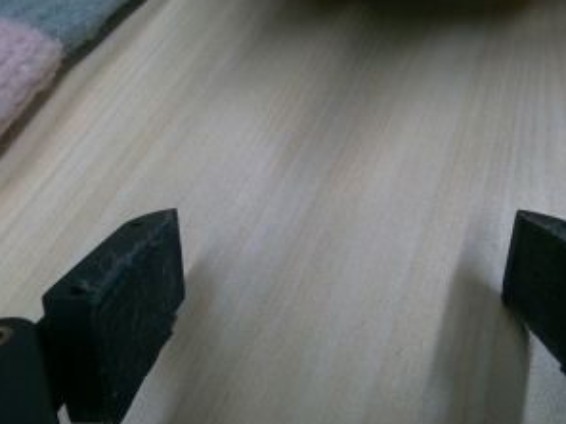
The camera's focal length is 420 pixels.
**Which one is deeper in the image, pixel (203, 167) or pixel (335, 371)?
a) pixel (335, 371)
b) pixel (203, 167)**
b

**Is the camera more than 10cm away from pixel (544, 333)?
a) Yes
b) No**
b

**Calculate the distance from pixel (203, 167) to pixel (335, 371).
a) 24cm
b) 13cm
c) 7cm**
c

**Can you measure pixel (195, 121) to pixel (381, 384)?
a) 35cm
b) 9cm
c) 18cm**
b

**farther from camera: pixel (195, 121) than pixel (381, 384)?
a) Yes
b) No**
a

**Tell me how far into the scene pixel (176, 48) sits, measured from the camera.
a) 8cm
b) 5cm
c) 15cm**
c

